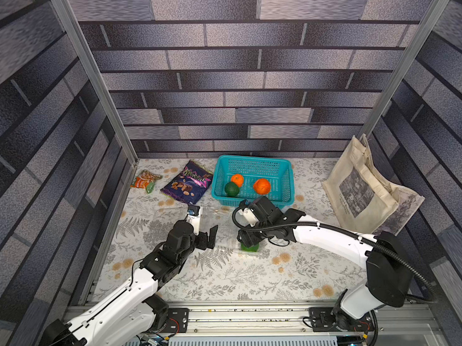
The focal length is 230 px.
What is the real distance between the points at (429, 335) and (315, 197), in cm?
59.4
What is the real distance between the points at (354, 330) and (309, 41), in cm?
101.4
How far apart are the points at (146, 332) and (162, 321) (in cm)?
11.3
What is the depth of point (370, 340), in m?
0.71
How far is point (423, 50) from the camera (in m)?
0.80
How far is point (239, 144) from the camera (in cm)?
121.5
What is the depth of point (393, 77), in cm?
90.7
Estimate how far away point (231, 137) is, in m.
1.17
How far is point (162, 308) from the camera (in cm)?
65.5
